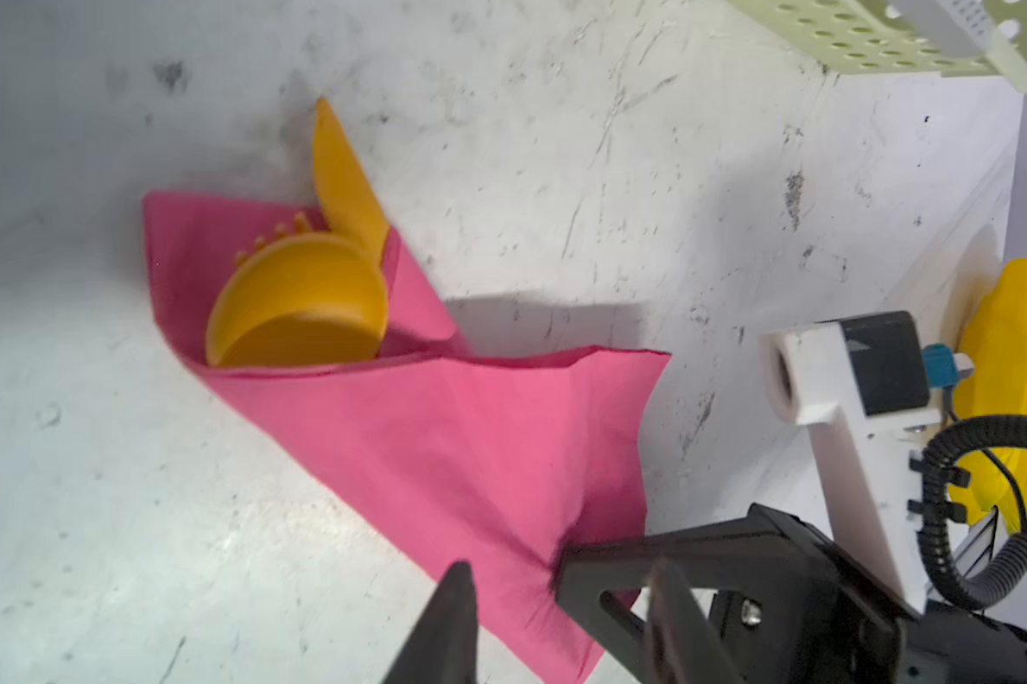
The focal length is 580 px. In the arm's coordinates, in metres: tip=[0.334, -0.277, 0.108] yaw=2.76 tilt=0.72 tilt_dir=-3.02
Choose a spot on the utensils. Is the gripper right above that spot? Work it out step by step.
Utensils: at (300, 293)
Spot straight below the gripper: (381, 438)
Gap right in the image ~ -0.019 m
Gap up in the image ~ 0.040 m
Image right, in the arm's axes = (cos(yaw), sin(yaw)) = (cos(2.76), sin(2.76)) = (-0.928, 0.372)
Image up, in the arm's axes = (-sin(yaw), cos(yaw)) = (-0.372, -0.928)
Move = gap right * image right + gap up * image up = -0.019 * (-0.928, 0.372) + 0.040 * (-0.372, -0.928) = (0.003, -0.044) m
Target = tip + move = (0.334, -0.277) + (0.003, -0.044) = (0.337, -0.321) m
Distance to move = sqrt(0.003**2 + (-0.044)**2) = 0.044 m
Lined up (within 0.02 m)? 0.044 >= 0.02, so no
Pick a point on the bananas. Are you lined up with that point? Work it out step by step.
Bananas: at (1015, 383)
Spot straight below the gripper: (381, 438)
Gap right in the image ~ 0.438 m
Gap up in the image ~ -0.069 m (measured in the arm's xy plane; from this camera angle, the point appears above the landing spot)
Image right, in the arm's axes = (cos(yaw), sin(yaw)) = (cos(2.76), sin(2.76)) = (-0.928, 0.372)
Image up, in the arm's axes = (-sin(yaw), cos(yaw)) = (-0.372, -0.928)
Move = gap right * image right + gap up * image up = 0.438 * (-0.928, 0.372) + (-0.069) * (-0.372, -0.928) = (-0.381, 0.227) m
Target = tip + move = (0.334, -0.277) + (-0.381, 0.227) = (-0.047, -0.050) m
Distance to move = sqrt((-0.381)**2 + 0.227**2) = 0.443 m
Lined up (within 0.02 m)? 0.443 >= 0.02, so no
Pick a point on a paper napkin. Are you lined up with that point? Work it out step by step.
Paper napkin: at (471, 438)
Spot straight below the gripper: (381, 438)
Gap right in the image ~ 0.027 m
Gap up in the image ~ -0.008 m
Image right, in the arm's axes = (cos(yaw), sin(yaw)) = (cos(2.76), sin(2.76)) = (-0.928, 0.372)
Image up, in the arm's axes = (-sin(yaw), cos(yaw)) = (-0.372, -0.928)
Move = gap right * image right + gap up * image up = 0.027 * (-0.928, 0.372) + (-0.008) * (-0.372, -0.928) = (-0.022, 0.017) m
Target = tip + move = (0.334, -0.277) + (-0.022, 0.017) = (0.312, -0.260) m
Distance to move = sqrt((-0.022)**2 + 0.017**2) = 0.028 m
Lined up (within 0.02 m)? 0.028 >= 0.02, so no
